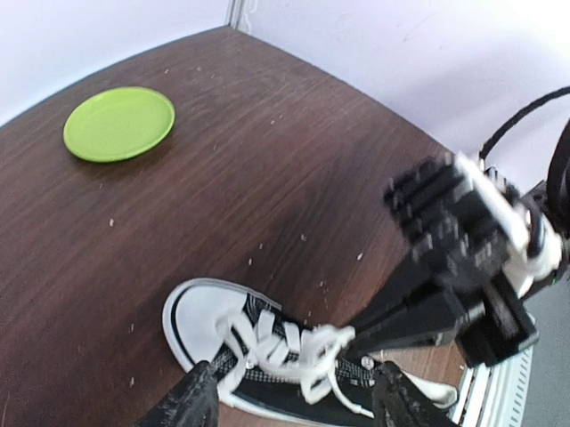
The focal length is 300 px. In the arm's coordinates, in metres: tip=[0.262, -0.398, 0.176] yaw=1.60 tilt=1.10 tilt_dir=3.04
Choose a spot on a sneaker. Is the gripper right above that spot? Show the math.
Sneaker: at (260, 362)
Going straight down, the gripper lands at: (248, 400)
Error right in the picture ≈ 0.006 m
Error up in the picture ≈ 0.029 m
Picture right, in the arm's axes = (cos(yaw), sin(yaw)) = (cos(1.60), sin(1.60)) = (-0.029, 1.000)
Picture up, in the arm's axes = (-sin(yaw), cos(yaw)) = (-1.000, -0.029)
Move = error right · picture right + error up · picture up = 0.006 · (-0.029, 1.000) + 0.029 · (-1.000, -0.029) = (-0.029, 0.005) m
New position = tip + move = (0.262, -0.398) + (-0.029, 0.005) = (0.233, -0.393) m
Length of the move = √((-0.029)² + 0.005²) = 0.029 m
Lined up (within 0.02 m)? 0.029 ≥ 0.02, so no
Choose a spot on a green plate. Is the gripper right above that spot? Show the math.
Green plate: at (119, 124)
Going straight down, the gripper lands at: (248, 400)
Error right in the picture ≈ -0.204 m
Error up in the picture ≈ 0.295 m
Picture right, in the arm's axes = (cos(yaw), sin(yaw)) = (cos(1.60), sin(1.60)) = (-0.029, 1.000)
Picture up, in the arm's axes = (-sin(yaw), cos(yaw)) = (-1.000, -0.029)
Move = error right · picture right + error up · picture up = -0.204 · (-0.029, 1.000) + 0.295 · (-1.000, -0.029) = (-0.289, -0.213) m
New position = tip + move = (0.262, -0.398) + (-0.289, -0.213) = (-0.027, -0.611) m
Length of the move = √((-0.289)² + (-0.213)²) = 0.359 m
Lined up (within 0.02 m)? 0.359 ≥ 0.02, so no
